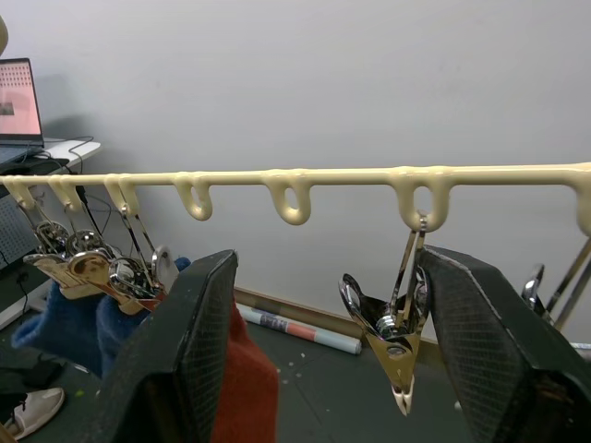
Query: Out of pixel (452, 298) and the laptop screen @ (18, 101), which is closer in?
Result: Pixel (452, 298).
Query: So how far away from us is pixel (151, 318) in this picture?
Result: Approximately 0.071 metres.
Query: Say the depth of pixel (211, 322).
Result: Approximately 0.076 metres.
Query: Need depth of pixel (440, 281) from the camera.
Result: Approximately 0.091 metres.
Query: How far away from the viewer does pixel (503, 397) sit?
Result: Approximately 0.063 metres.
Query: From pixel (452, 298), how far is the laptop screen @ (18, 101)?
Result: Approximately 1.215 metres.
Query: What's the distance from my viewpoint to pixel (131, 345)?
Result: Approximately 0.065 metres.
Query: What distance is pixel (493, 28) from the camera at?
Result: Approximately 0.600 metres.
